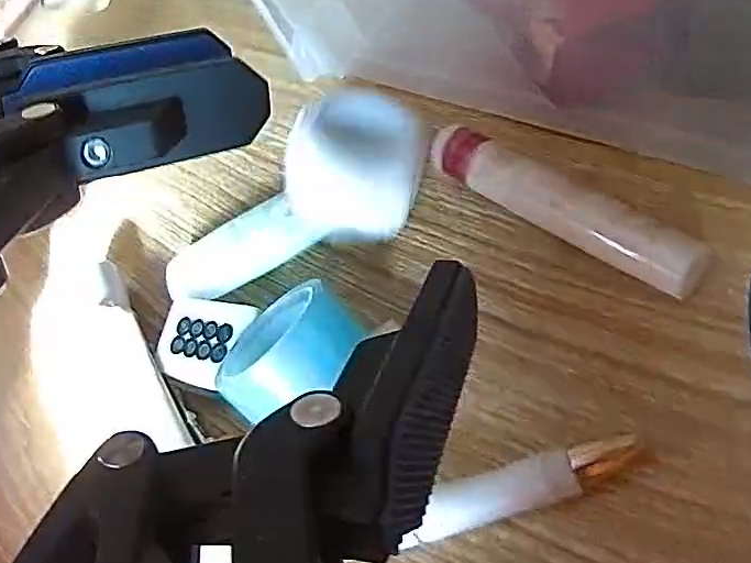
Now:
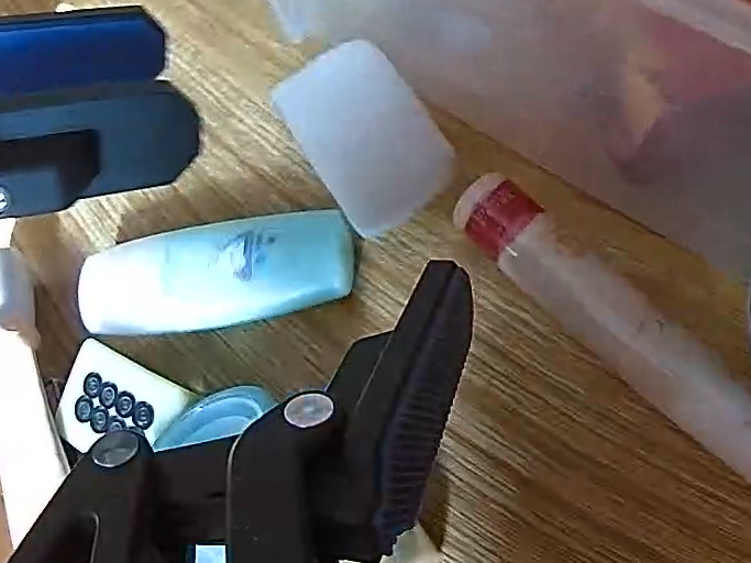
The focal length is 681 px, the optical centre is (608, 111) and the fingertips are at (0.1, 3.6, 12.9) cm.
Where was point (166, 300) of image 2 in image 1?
[236, 252]
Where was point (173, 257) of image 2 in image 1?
[238, 226]
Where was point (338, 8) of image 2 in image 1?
[338, 49]
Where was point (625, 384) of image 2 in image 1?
[577, 248]
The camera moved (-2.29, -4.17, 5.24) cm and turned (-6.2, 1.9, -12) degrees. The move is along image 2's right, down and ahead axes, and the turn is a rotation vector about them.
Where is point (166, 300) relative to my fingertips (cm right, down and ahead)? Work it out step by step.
Same point in image 1: (236, 252)
Lens distortion: too large to triangulate
Depth by eye ≈ 12.3 cm
Right of the camera ≈ -9.8 cm
Down from the camera ≈ 4.2 cm
From the fingertips = (right, down, depth) - fingertips = (-9.8, 4.2, 12.3) - (0.1, 3.6, 12.9) = (-9.9, 0.6, -0.6) cm
Would the fingertips close on that exact spot? no
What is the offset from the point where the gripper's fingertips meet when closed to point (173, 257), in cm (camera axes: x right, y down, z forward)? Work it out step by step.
Same point in image 1: (238, 226)
Lens distortion: too large to triangulate
Depth by eye ≈ 12.8 cm
Right of the camera ≈ -9.8 cm
Down from the camera ≈ 3.3 cm
From the fingertips = (right, down, depth) - fingertips = (-9.8, 3.3, 12.8) - (0.1, 3.6, 12.9) = (-9.9, -0.3, -0.1) cm
Would the fingertips close on that exact spot? no
